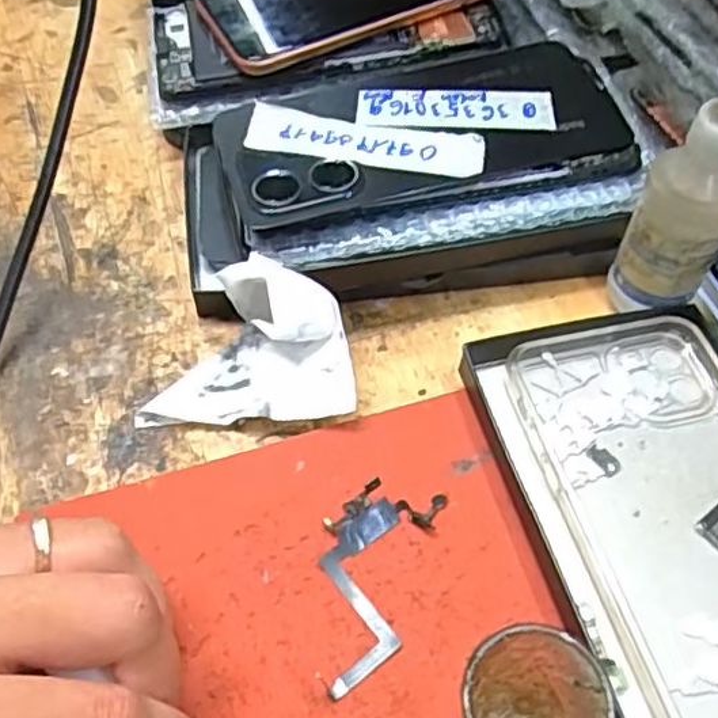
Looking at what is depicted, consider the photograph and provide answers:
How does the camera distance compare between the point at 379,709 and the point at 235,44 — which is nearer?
the point at 379,709

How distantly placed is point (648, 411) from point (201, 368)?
0.551 feet

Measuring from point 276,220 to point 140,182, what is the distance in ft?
0.323

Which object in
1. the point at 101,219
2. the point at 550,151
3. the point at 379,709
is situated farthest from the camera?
the point at 101,219

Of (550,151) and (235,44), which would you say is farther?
(235,44)

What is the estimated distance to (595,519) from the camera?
26.0 cm

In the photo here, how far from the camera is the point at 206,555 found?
0.844 feet

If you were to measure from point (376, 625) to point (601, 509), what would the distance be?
0.085 metres

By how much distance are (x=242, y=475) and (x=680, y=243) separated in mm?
175

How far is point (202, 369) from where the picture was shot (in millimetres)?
299

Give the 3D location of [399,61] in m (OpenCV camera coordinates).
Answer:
(0.019, -0.136, 0.361)

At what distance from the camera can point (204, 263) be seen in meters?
0.332

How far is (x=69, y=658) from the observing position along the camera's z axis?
0.619 ft

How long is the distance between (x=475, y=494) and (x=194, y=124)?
8.46 inches

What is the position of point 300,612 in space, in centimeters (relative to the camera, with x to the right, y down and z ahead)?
(-1.9, 8.1, 24.7)

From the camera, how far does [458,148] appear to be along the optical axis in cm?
31.1

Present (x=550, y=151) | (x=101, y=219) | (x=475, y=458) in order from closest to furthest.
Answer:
(x=475, y=458) < (x=550, y=151) < (x=101, y=219)

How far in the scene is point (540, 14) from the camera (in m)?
0.380

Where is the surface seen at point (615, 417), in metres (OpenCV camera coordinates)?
(0.094, 0.021, 0.284)

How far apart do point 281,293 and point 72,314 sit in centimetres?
9.4

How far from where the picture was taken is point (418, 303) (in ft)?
1.069

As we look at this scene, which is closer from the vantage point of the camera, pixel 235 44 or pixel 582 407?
pixel 582 407

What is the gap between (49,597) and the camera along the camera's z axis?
0.618ft
